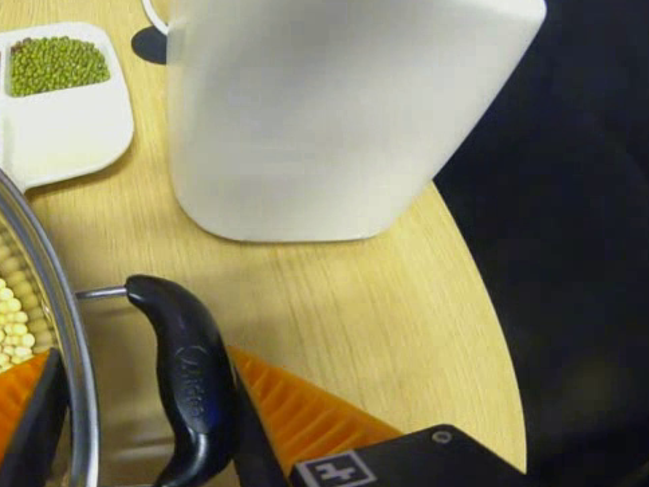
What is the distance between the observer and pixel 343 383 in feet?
0.63

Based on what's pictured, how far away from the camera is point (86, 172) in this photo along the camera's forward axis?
0.17 metres

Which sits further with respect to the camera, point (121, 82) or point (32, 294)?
point (121, 82)

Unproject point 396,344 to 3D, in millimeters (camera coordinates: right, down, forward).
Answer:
(39, 56, 209)

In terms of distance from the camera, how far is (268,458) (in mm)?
87

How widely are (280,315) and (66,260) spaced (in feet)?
0.34

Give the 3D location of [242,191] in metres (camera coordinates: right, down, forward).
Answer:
(-0.031, -0.023, 0.160)

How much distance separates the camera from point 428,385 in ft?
0.68

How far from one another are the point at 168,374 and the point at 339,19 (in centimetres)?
12.0

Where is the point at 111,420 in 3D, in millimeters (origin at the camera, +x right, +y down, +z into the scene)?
(-77, 88, 149)

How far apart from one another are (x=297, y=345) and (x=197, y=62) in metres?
0.14

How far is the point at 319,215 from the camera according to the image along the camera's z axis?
18.4cm

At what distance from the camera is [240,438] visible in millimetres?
108

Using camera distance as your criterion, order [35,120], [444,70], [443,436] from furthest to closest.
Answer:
[35,120]
[444,70]
[443,436]

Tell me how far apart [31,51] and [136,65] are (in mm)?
74

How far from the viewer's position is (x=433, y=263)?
239 mm

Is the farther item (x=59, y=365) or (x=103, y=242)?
(x=103, y=242)

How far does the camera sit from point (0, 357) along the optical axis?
13.2 centimetres

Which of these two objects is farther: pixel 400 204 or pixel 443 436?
pixel 400 204

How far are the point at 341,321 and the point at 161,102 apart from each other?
0.17 metres

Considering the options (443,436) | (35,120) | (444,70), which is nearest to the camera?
(443,436)

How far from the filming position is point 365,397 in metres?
0.19

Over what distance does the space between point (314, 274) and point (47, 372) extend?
13.2cm
